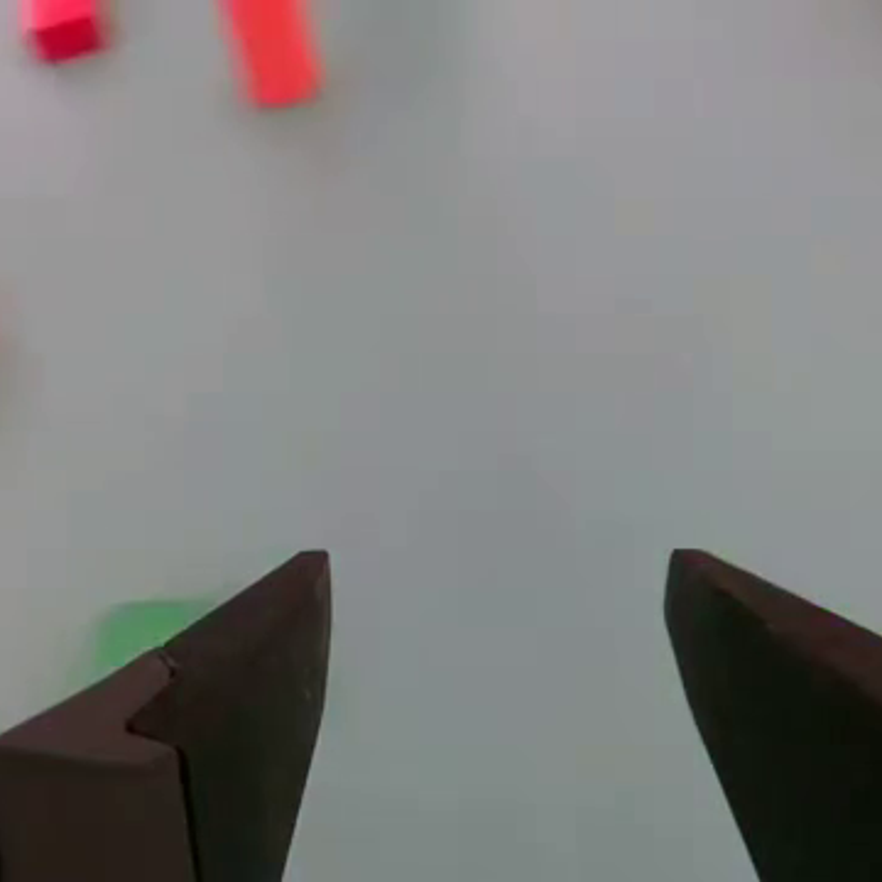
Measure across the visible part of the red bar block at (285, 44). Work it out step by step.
True size: about 2.8 cm
Opposite edges: (239, 57), (313, 37)
Apparent size = sqrt((313 - 239)^2 + (57 - 37)^2) = 77 px
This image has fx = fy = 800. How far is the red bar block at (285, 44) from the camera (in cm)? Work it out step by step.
Distance = focal length * true size / apparent size = 800 * 2.8 / 77 = 29.1 cm
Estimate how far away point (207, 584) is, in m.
0.20
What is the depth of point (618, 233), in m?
0.25
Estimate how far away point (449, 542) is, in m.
0.19
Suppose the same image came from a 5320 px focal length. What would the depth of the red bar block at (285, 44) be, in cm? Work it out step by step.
Distance = focal length * true size / apparent size = 5320 * 2.8 / 77 = 193.5 cm
